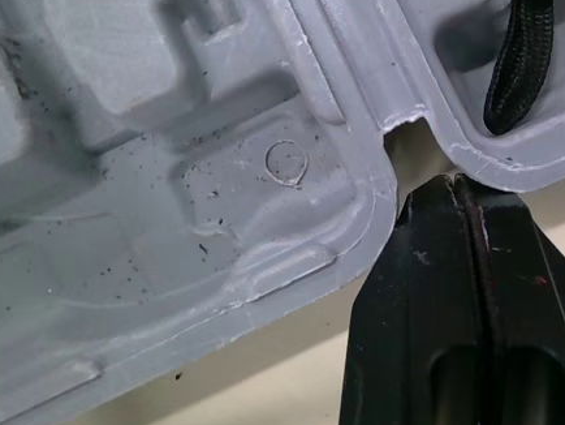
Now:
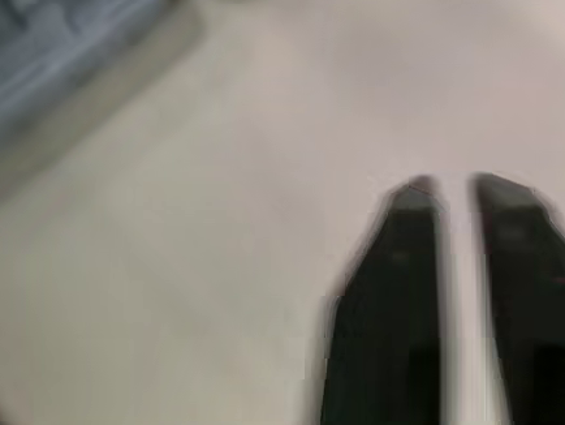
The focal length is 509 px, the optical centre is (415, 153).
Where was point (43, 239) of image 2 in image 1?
out of view
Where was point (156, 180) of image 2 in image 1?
out of view
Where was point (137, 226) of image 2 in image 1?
out of view
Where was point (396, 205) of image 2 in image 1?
on the gripper
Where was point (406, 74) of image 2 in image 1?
out of view
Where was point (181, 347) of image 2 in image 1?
out of view
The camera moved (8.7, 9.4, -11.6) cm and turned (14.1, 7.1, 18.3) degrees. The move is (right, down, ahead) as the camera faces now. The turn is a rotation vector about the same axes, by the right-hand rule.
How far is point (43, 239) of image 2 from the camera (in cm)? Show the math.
Match in image 1: out of view, so can't triangulate
Depth by eye ≈ 17.7 cm
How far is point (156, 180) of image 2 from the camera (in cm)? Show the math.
Match in image 1: out of view, so can't triangulate
Depth by eye ≈ 18.5 cm
